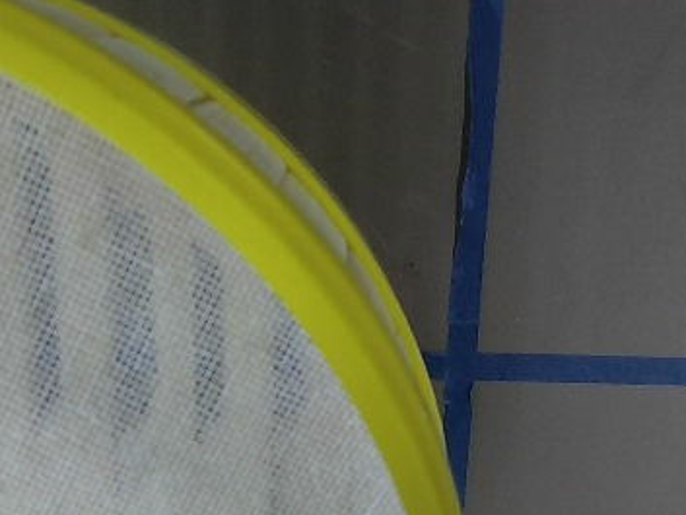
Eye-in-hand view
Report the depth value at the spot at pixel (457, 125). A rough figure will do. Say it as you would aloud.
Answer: Two hundred seventy-eight millimetres
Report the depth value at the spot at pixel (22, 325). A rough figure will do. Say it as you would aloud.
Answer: One hundred fifty-eight millimetres
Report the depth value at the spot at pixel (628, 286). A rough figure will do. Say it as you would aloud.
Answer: Two hundred ninety-one millimetres
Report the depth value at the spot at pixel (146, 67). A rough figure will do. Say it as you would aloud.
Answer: One hundred seventeen millimetres
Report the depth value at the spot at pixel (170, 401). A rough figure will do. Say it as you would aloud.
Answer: One hundred fifty-seven millimetres
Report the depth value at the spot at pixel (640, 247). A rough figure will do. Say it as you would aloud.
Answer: Two hundred eighty-eight millimetres
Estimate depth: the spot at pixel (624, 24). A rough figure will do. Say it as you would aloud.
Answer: Two hundred seventy-one millimetres
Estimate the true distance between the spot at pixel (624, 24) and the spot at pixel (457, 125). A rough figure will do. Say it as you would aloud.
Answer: Fifty-nine millimetres
